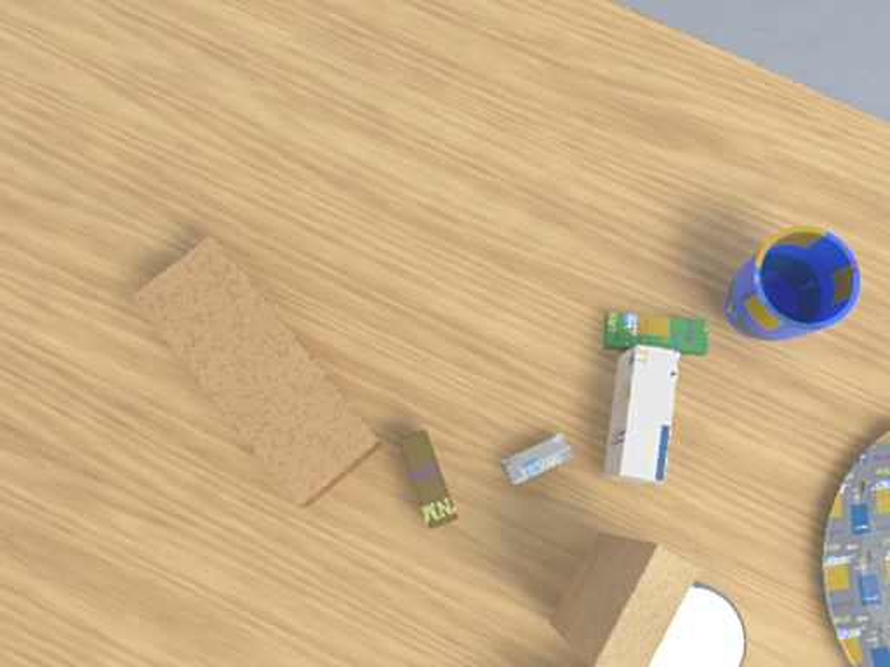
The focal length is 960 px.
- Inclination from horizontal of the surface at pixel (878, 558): 0°
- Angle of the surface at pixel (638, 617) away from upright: 90°
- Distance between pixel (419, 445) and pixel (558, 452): 0.110 metres
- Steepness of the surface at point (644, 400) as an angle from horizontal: 0°
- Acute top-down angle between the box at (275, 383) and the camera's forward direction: 43°
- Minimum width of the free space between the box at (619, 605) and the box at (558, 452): 0.060 metres
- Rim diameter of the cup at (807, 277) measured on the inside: 0.066 metres
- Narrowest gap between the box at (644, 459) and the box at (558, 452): 0.028 metres
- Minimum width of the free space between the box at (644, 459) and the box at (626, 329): 0.006 metres
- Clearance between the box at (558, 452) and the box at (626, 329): 0.079 metres
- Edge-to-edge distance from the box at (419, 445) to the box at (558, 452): 0.047 metres
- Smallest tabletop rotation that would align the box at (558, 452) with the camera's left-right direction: 25°
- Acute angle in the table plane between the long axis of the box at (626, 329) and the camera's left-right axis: 4°
